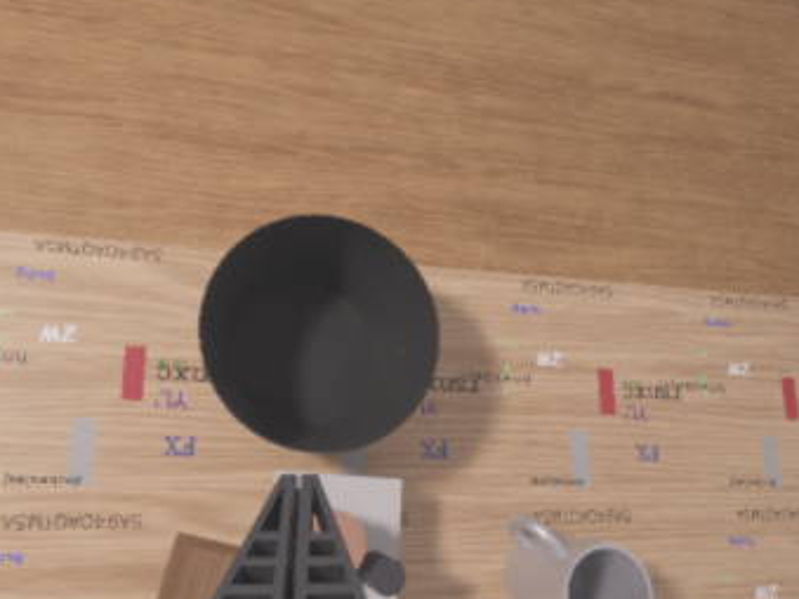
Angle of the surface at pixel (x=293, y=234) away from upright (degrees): 9
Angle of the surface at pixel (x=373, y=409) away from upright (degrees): 20
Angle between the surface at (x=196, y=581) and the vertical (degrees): 90
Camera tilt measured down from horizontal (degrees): 66
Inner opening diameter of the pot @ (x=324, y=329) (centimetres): 17.0
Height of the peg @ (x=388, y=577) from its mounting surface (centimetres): 3.6
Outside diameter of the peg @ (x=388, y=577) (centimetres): 2.5
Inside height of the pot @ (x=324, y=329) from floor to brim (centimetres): 9.1
